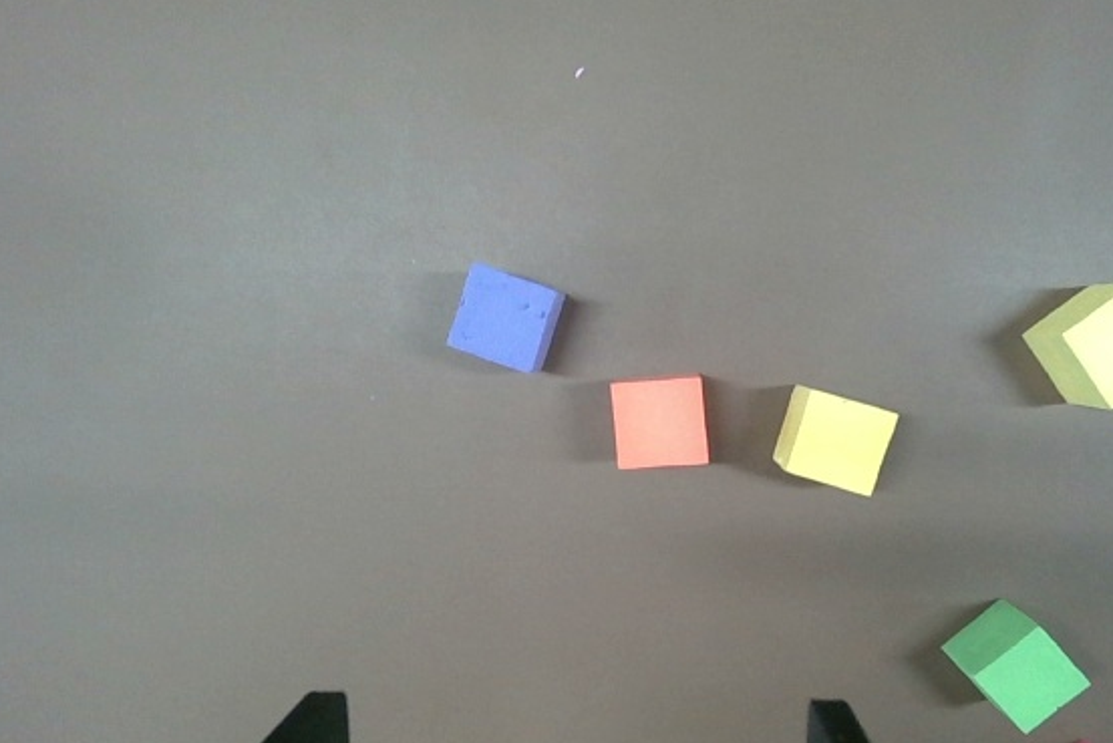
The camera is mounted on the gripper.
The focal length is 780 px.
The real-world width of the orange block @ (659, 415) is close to 6.1 cm.
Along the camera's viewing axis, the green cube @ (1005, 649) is 55.0 cm out.
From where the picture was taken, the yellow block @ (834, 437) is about 52.8 cm away.
